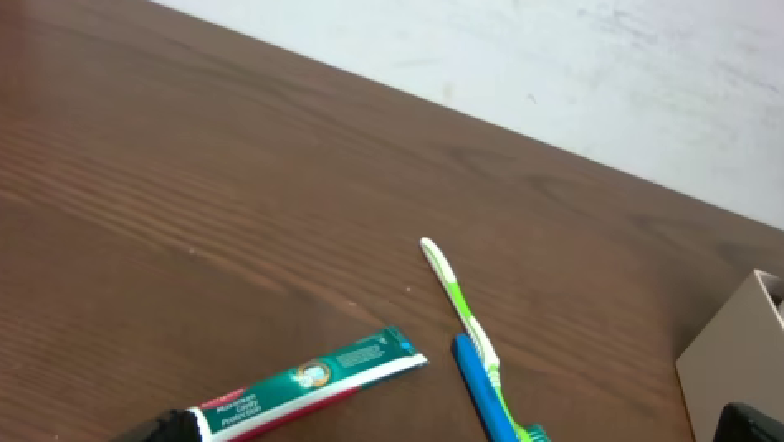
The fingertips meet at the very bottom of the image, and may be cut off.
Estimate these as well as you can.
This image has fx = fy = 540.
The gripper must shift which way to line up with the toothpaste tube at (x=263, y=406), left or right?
left

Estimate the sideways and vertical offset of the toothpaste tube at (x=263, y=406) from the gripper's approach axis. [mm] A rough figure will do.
left by 81 mm / down by 97 mm

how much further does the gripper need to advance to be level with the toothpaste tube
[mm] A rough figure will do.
111 mm

